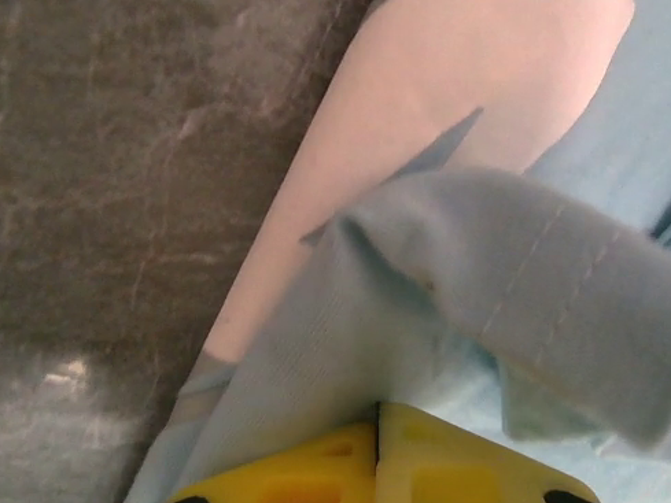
Estimate the camera's range to pixel x=567, y=93.
Answer:
0.080 m.
What's the camera depth reading for pixel x=56, y=150?
Answer:
0.066 m.
How far is pixel x=100, y=395 from where the picture was taken?
Answer:
0.085 m.
